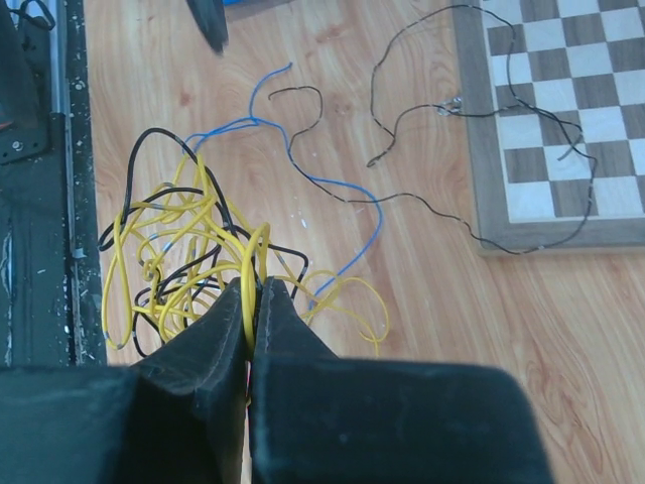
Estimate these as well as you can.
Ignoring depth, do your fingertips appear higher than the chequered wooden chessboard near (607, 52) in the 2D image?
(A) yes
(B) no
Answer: B
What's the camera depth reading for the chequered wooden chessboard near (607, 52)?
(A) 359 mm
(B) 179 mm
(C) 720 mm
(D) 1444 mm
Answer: A
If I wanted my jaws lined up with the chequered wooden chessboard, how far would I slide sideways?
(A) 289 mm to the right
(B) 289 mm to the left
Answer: A
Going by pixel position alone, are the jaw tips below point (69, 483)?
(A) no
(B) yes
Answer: A
